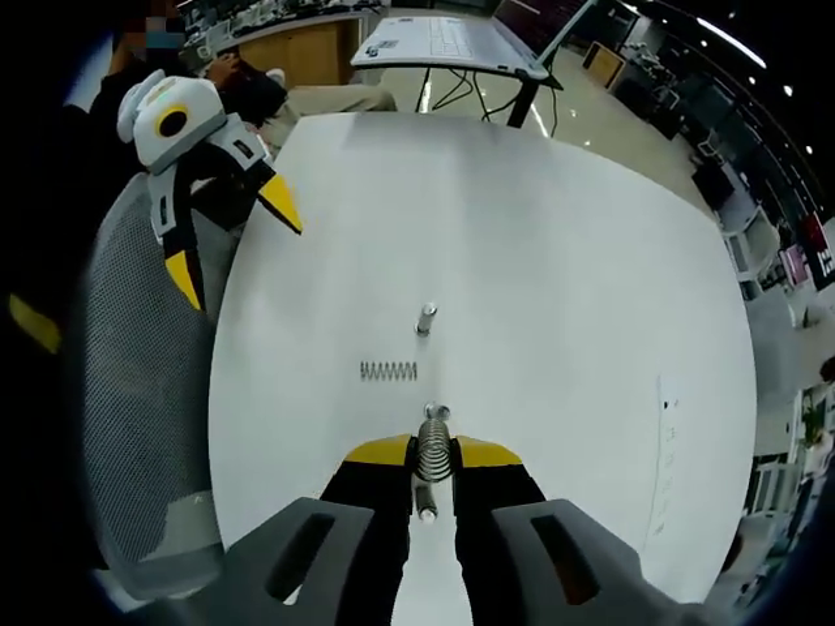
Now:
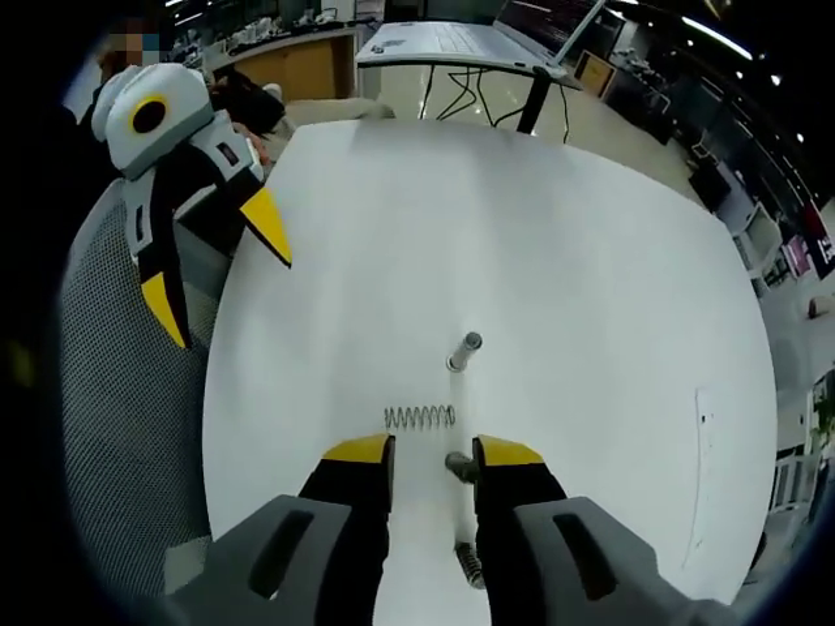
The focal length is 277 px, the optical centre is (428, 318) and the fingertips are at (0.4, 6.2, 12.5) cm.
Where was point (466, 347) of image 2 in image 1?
[425, 314]
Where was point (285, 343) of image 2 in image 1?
[286, 306]
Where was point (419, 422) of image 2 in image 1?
[388, 375]
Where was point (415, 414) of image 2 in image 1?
[385, 368]
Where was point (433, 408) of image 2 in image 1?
[401, 364]
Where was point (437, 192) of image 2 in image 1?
[422, 183]
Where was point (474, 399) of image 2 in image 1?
[439, 364]
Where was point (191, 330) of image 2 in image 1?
[205, 297]
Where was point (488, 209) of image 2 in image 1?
[467, 200]
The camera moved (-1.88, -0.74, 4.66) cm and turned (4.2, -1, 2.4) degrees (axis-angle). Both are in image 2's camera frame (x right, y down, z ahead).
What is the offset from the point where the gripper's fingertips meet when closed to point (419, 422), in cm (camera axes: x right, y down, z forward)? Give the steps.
Same point in image 1: (388, 375)
Lens distortion: too large to triangulate
Depth ≈ 20.3 cm
Right of the camera ≈ -0.7 cm
Down from the camera ≈ 8.0 cm
From the fingertips = (right, down, depth) − fingertips = (-0.7, 8.0, 20.3) − (0.4, 6.2, 12.5) = (-1.1, 1.8, 7.8) cm
Would closing now pinch that exact spot? no
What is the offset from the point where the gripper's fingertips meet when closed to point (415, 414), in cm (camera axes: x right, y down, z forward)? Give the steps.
Same point in image 1: (385, 368)
Lens distortion: too large to triangulate
Depth ≈ 20.6 cm
Right of the camera ≈ -1.0 cm
Down from the camera ≈ 7.4 cm
From the fingertips = (right, down, depth) − fingertips = (-1.0, 7.4, 20.6) − (0.4, 6.2, 12.5) = (-1.4, 1.2, 8.1) cm
Would closing now pinch that exact spot? no
